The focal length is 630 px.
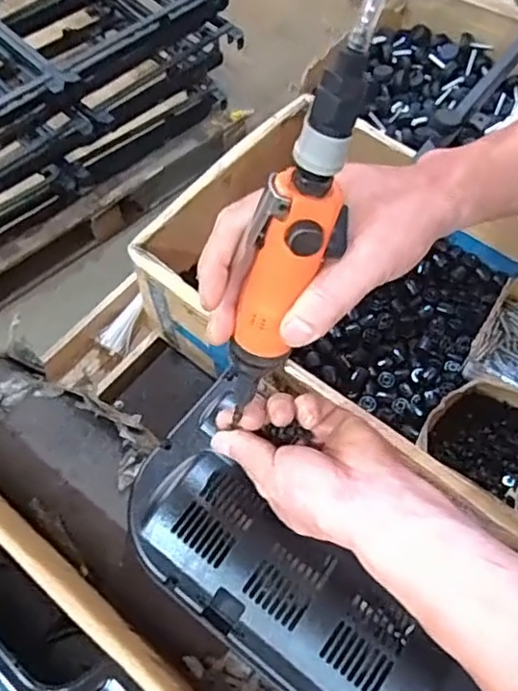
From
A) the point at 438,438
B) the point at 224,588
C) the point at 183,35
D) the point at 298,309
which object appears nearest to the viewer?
the point at 298,309

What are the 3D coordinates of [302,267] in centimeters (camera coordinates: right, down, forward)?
(2.3, -4.2, 32.8)

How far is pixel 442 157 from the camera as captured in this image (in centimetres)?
36.4

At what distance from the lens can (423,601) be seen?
0.384m

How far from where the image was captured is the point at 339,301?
34.0cm

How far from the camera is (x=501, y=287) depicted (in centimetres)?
79.5

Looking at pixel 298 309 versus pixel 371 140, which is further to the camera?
pixel 371 140

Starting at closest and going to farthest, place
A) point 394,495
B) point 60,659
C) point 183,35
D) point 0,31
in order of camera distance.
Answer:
1. point 394,495
2. point 60,659
3. point 0,31
4. point 183,35

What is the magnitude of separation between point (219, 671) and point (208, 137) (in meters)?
1.544

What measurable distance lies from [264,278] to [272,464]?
0.153 m

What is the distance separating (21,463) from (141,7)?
1.746 m

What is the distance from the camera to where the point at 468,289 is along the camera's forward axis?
804 mm

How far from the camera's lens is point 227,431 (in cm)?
47.3

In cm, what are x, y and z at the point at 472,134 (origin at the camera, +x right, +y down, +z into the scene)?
(25.8, -25.6, 73.6)

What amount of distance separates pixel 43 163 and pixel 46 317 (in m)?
0.394

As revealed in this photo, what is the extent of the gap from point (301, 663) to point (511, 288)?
54.7 centimetres

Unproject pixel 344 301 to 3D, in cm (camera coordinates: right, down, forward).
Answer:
(4.7, -2.4, 34.0)

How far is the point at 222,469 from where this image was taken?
1.715 feet

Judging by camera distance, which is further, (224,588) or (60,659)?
(60,659)

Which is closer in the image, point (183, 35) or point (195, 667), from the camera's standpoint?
point (195, 667)

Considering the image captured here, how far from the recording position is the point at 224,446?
1.557 ft

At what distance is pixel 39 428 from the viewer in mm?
595

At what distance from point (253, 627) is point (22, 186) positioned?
1404 mm
